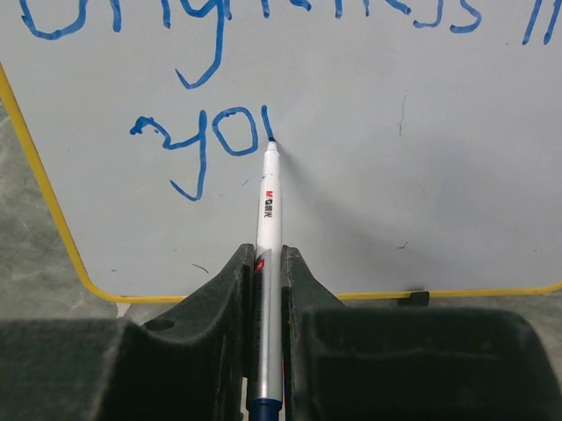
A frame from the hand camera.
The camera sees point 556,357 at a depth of 29.8 cm.
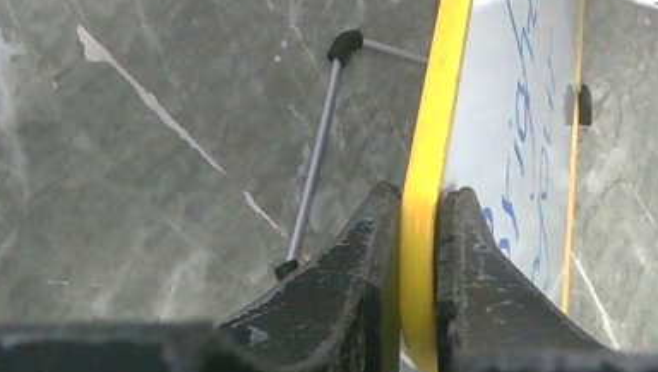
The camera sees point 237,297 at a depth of 35.8 cm.
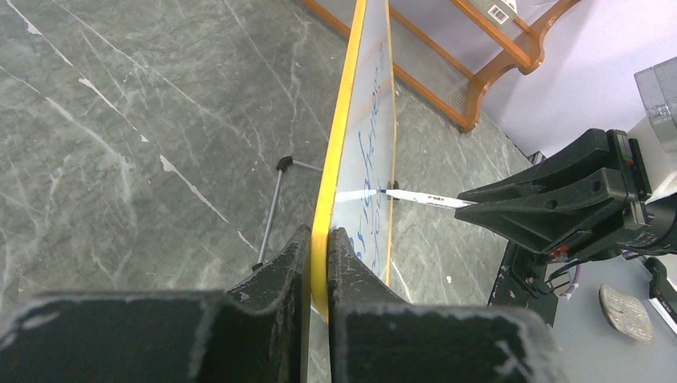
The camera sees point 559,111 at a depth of 72.5 cm.
